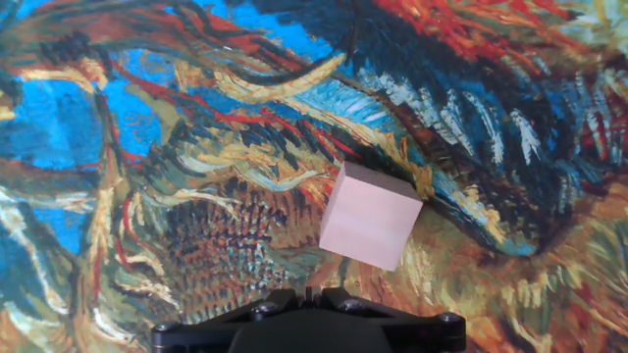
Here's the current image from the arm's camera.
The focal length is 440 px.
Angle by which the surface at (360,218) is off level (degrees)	3°
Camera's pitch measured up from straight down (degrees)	14°
